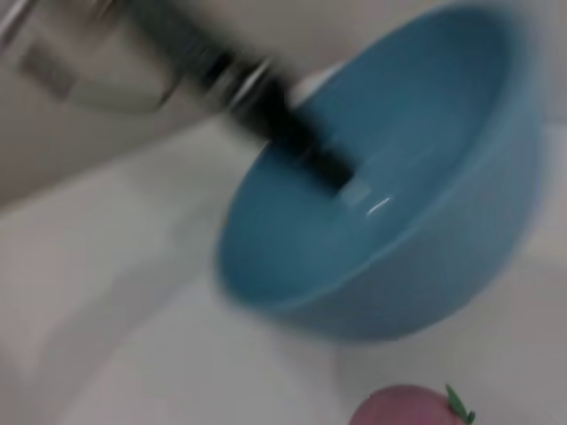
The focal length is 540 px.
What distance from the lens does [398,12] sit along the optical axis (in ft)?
1.896

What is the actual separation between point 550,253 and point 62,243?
15.50 inches

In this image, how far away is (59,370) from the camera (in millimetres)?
370

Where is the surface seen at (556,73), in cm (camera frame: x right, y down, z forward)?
(23.0, -11.7, 45.8)

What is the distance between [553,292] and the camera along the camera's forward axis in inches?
12.64

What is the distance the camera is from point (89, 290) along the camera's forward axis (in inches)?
16.85

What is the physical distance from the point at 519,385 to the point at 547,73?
29.5 centimetres

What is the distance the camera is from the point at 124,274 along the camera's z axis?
17.04 inches

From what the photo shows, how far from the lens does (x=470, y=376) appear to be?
290mm

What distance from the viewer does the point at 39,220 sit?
52.9 centimetres

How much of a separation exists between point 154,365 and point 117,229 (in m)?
0.168

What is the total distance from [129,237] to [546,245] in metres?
0.327

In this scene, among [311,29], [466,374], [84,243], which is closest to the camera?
[466,374]

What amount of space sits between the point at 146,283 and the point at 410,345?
207 millimetres

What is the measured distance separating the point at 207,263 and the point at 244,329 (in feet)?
0.259

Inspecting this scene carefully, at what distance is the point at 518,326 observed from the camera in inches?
12.10

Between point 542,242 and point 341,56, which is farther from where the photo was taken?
point 341,56

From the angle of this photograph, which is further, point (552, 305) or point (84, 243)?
point (84, 243)

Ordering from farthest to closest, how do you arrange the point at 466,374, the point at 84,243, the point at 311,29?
the point at 311,29
the point at 84,243
the point at 466,374

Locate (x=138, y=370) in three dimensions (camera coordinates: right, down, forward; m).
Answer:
(-0.094, 0.102, 0.353)

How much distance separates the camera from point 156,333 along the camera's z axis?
37.4 centimetres

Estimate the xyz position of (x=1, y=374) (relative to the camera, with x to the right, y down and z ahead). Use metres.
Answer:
(-0.196, 0.113, 0.381)

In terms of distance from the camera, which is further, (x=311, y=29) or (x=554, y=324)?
(x=311, y=29)
